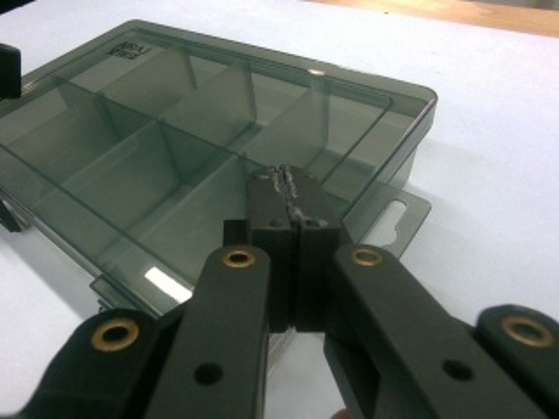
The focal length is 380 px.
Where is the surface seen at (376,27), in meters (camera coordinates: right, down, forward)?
(0.075, -0.143, 0.302)

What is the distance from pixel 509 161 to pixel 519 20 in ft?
0.720

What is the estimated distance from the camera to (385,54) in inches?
10.71

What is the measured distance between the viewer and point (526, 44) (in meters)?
0.266

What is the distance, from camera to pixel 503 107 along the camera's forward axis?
0.222 m

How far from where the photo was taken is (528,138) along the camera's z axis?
202 mm

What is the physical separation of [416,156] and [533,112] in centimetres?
7.4

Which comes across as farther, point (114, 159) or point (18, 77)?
point (18, 77)

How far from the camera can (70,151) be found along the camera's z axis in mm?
186

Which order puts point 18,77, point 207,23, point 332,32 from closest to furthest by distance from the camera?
point 18,77, point 332,32, point 207,23

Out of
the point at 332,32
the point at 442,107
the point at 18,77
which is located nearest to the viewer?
the point at 18,77

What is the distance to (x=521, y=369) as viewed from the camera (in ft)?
0.177

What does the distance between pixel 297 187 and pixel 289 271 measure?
0.027 meters

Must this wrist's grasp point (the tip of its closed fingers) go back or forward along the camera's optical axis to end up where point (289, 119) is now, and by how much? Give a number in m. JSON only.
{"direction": "forward", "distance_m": 0.052}

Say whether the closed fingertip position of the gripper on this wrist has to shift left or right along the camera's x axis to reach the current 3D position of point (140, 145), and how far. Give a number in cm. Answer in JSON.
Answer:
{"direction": "left", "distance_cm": 6.1}

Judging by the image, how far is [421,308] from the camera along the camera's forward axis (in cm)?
6.3

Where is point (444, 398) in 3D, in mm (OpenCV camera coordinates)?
(20, 23, 47)

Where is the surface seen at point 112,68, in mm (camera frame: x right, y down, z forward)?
(-107, -90, 235)

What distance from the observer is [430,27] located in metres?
0.295

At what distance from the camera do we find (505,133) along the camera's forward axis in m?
0.206

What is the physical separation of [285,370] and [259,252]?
0.071 m

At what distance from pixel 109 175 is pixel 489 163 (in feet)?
0.584

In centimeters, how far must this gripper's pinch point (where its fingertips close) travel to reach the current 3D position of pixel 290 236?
3.0

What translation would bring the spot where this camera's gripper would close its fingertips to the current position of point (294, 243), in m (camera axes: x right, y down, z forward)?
(0.003, 0.001, -0.029)

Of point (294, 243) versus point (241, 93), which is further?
point (241, 93)

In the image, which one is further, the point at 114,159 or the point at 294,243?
the point at 114,159

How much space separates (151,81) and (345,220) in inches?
6.15
